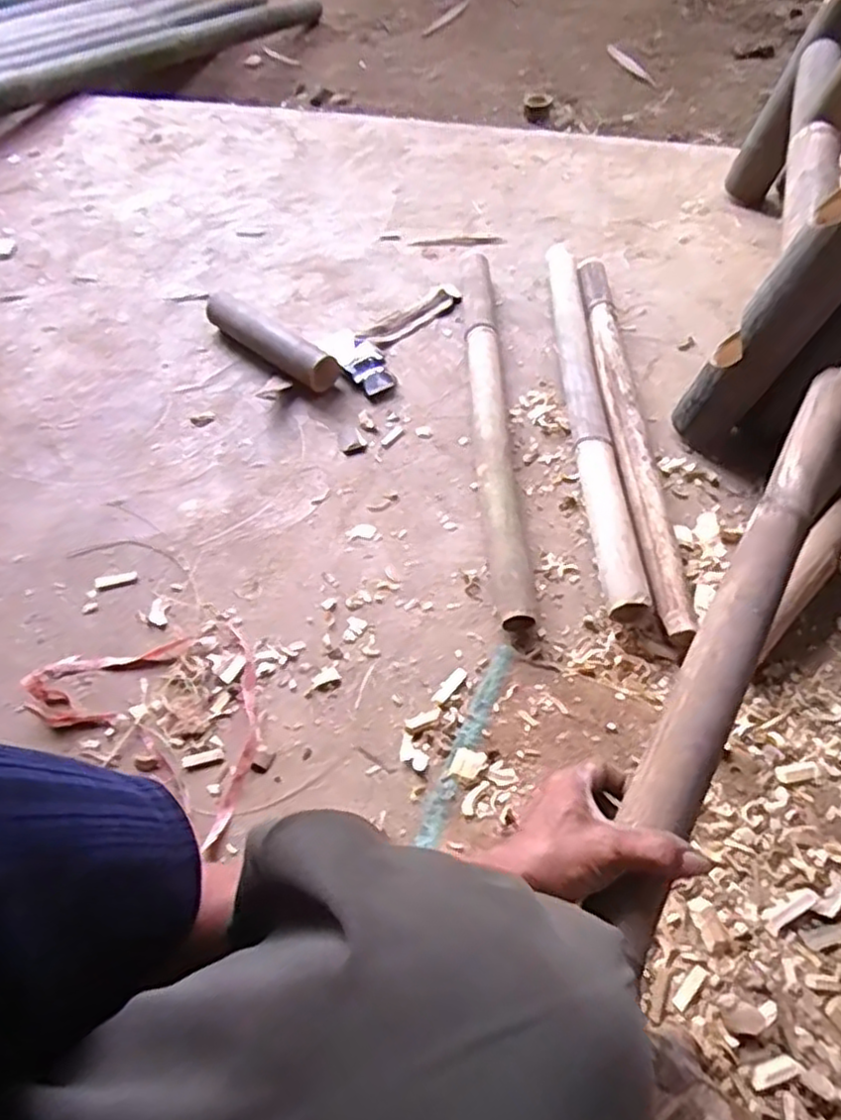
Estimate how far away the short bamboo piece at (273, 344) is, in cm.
103.3
